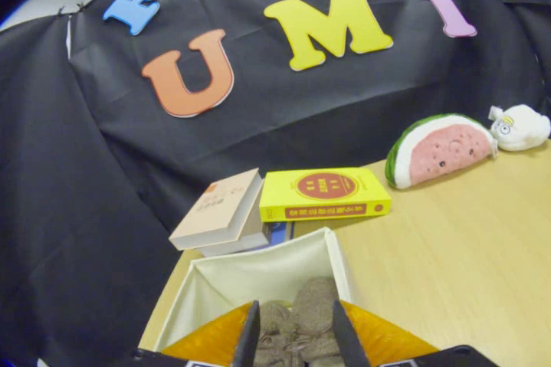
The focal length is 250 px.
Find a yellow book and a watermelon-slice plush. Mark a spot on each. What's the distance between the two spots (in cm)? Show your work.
Yellow book: pixel (338, 193), depth ≈ 49.7 cm
Watermelon-slice plush: pixel (447, 141), depth ≈ 47.8 cm
Difference across the image ≈ 28.9 cm
Depth difference = 49.7 − 47.8 = 1.9 cm
Distance = √(difference across the image² + depth difference²) = √(28.9² + 1.9²) = 29.0 cm
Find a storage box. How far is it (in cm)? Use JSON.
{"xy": [263, 275], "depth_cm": 27.4}
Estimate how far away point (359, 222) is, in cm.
50.2
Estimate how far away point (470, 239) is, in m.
0.352
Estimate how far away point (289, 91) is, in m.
0.708
